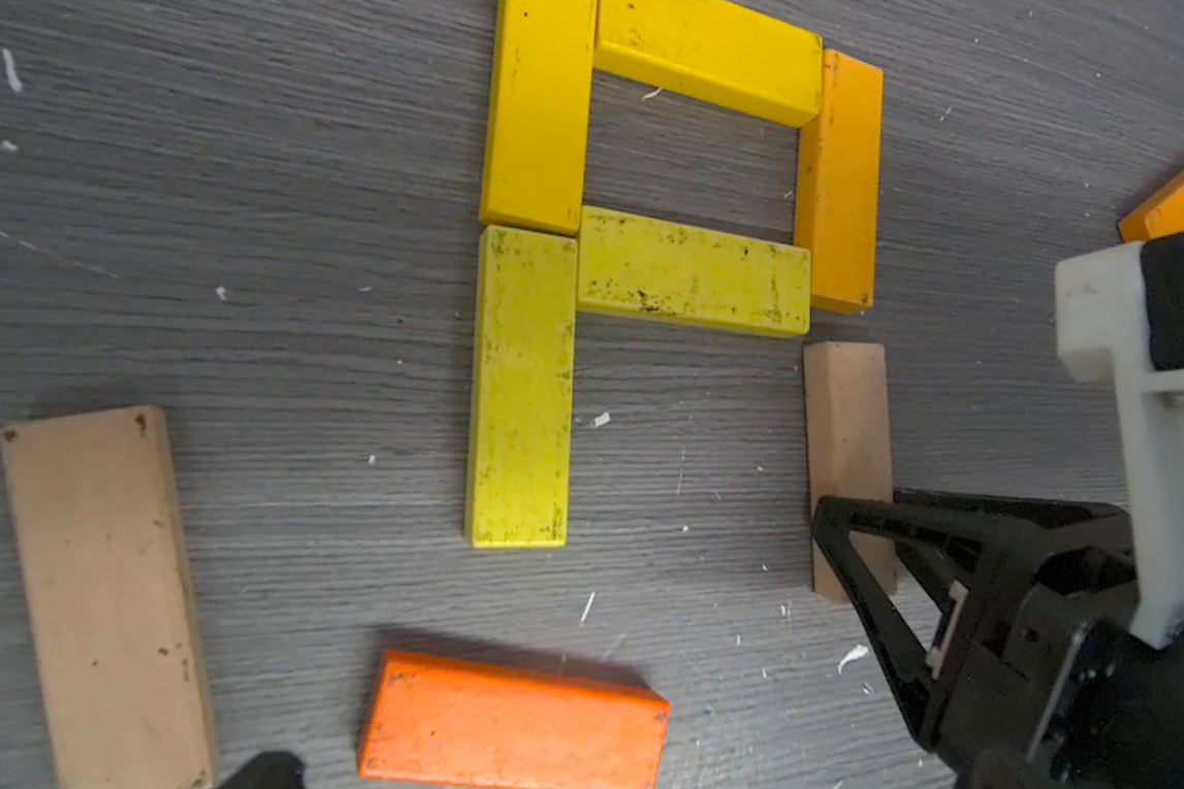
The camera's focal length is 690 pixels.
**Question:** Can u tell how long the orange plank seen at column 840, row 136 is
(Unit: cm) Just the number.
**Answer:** 9.3

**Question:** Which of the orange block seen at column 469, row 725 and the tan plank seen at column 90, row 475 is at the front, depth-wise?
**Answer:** tan plank

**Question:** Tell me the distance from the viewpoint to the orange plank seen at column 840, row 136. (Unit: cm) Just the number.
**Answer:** 26.2

